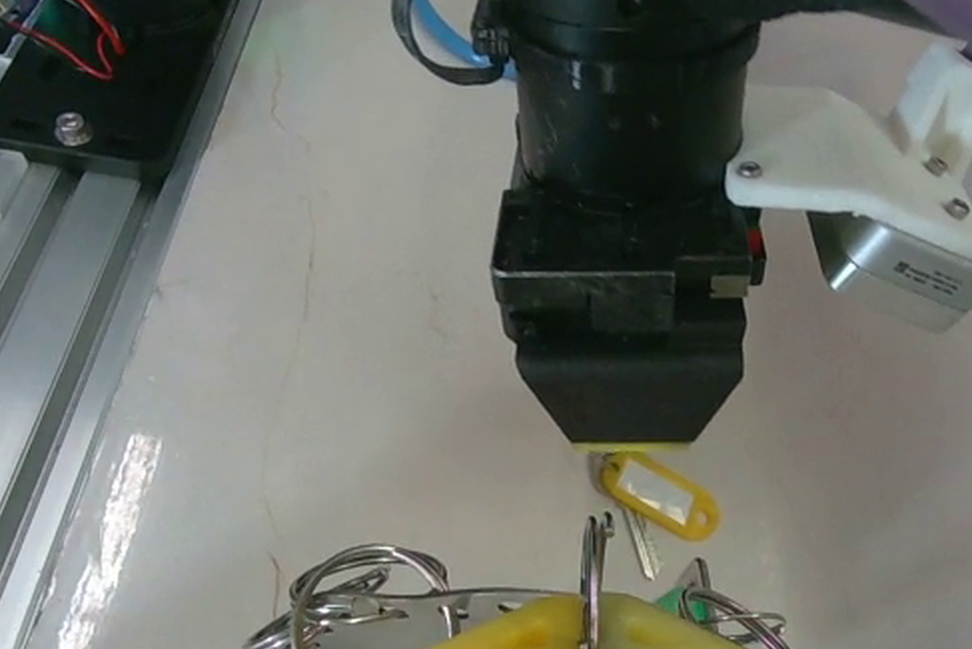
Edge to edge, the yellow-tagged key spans 2.2 cm.
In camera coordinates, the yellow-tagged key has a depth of 29.9 cm.
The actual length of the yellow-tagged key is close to 4.9 cm.
